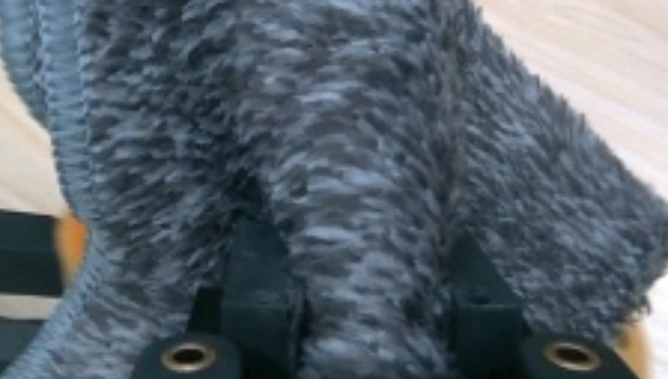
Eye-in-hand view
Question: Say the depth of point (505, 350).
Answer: 7.7 centimeters

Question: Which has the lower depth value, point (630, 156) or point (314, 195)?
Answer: point (314, 195)

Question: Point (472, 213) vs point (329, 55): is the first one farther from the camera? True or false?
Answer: true

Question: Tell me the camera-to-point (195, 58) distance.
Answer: 8.9 centimeters

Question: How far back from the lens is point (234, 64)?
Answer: 8.9 centimeters

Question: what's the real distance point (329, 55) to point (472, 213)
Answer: 4.3 centimeters

